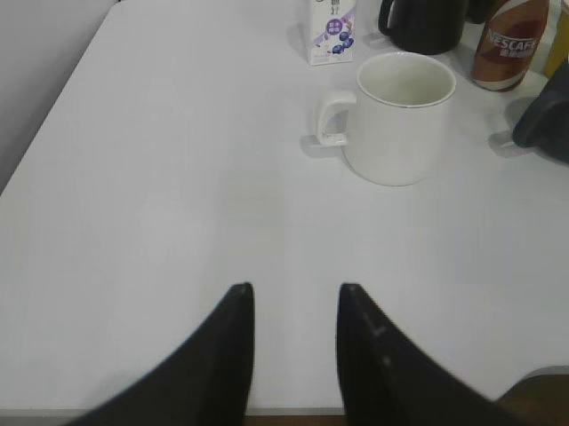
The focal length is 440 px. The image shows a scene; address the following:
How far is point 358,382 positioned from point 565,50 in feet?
1.708

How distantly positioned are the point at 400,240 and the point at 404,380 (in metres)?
0.289

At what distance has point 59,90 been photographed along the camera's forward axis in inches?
22.64

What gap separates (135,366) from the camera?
289 millimetres

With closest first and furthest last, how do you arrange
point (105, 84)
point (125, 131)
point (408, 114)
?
point (408, 114)
point (125, 131)
point (105, 84)

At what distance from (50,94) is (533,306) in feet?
1.891

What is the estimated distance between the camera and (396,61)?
0.395 meters

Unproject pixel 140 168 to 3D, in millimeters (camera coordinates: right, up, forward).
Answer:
(-137, 28, 418)

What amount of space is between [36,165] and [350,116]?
302 mm

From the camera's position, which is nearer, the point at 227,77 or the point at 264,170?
the point at 264,170

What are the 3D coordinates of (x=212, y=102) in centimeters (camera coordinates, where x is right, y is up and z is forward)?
(-8.1, 10.6, 48.7)

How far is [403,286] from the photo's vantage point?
1.065 feet

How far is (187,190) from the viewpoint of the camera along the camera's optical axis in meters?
0.397

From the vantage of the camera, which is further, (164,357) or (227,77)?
(227,77)

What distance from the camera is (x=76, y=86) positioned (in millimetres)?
515

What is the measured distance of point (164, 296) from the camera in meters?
0.324

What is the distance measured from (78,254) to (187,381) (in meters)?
0.316

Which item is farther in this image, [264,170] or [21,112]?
[21,112]

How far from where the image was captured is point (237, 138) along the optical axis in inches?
17.47

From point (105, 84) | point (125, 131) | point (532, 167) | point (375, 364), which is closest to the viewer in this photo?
point (375, 364)

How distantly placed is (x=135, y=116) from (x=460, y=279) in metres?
0.357

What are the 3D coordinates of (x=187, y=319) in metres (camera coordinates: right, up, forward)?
(-0.069, -0.087, 0.311)

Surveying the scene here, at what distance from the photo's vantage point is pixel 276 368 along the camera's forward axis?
28.6 centimetres
